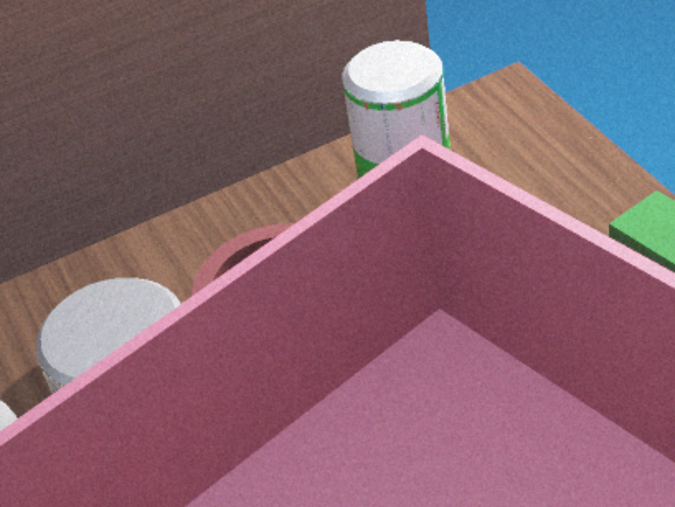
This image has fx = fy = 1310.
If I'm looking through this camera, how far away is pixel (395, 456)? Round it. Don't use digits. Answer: sixty-seven centimetres
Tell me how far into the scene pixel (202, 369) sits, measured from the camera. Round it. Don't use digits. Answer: sixty-three centimetres
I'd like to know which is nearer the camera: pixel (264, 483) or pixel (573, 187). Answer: pixel (264, 483)
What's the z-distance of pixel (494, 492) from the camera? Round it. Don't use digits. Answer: sixty-five centimetres
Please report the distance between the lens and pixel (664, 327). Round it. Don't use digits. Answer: fifty-nine centimetres
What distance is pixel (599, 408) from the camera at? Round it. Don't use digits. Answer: sixty-seven centimetres
